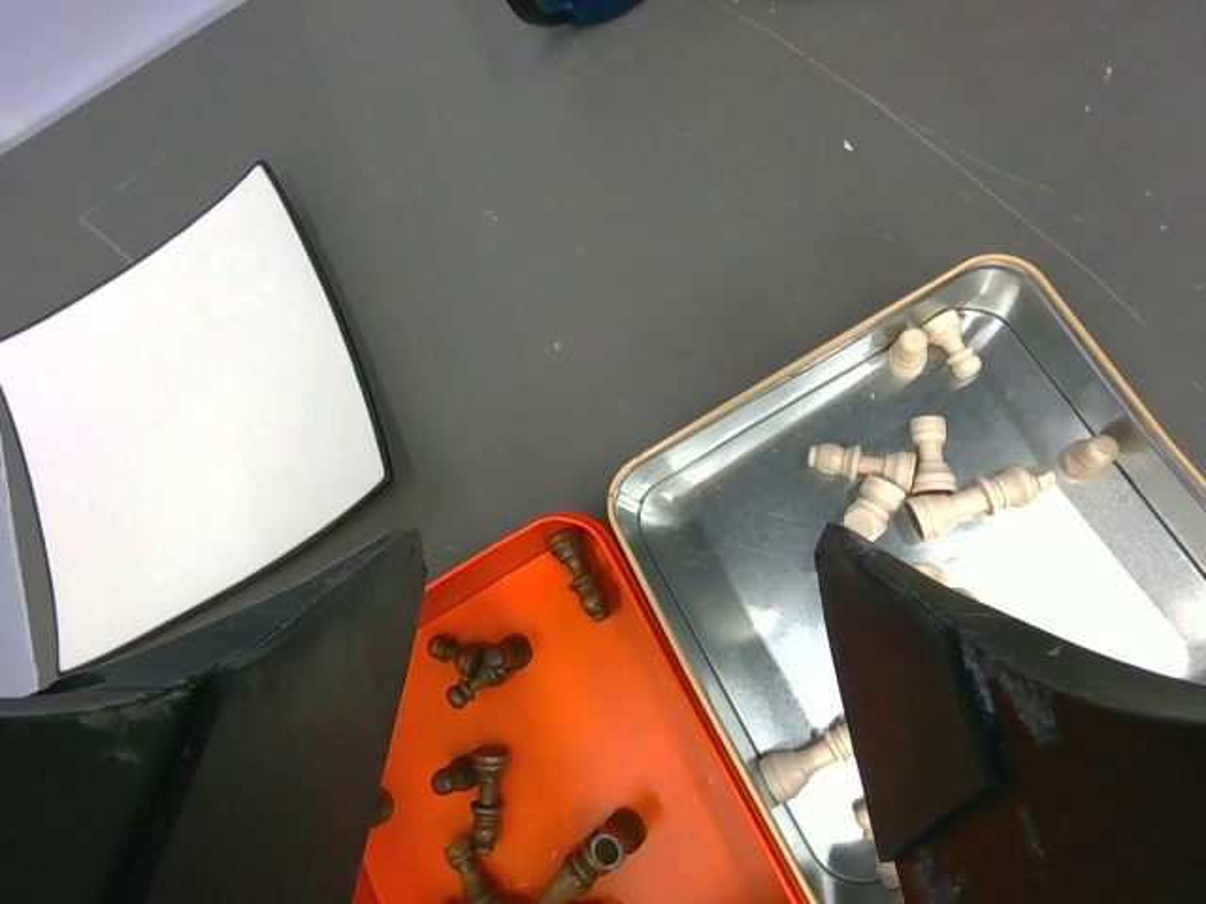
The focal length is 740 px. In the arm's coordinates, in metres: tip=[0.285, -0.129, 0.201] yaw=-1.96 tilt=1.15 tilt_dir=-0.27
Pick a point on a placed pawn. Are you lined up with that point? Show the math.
Placed pawn: pixel (935, 479)
Spot straight below the gripper: (727, 603)
Offset right in the image ≈ 0.086 m
Offset up in the image ≈ 0.046 m
Image right, in the arm's axes = (cos(yaw), sin(yaw)) = (cos(-1.96), sin(-1.96)) = (-0.379, -0.925)
Image up, in the arm's axes = (-sin(yaw), cos(yaw)) = (0.925, -0.379)
Move = offset right × image right + offset up × image up = 0.086 × (-0.379, -0.925) + 0.046 × (0.925, -0.379) = (0.010, -0.097) m
New position = tip + move = (0.285, -0.129) + (0.010, -0.097) = (0.295, -0.226) m
Length of the move = √(0.010² + (-0.097)²) = 0.098 m
Lined up (within 0.02 m)? 0.098 ≥ 0.02, so no
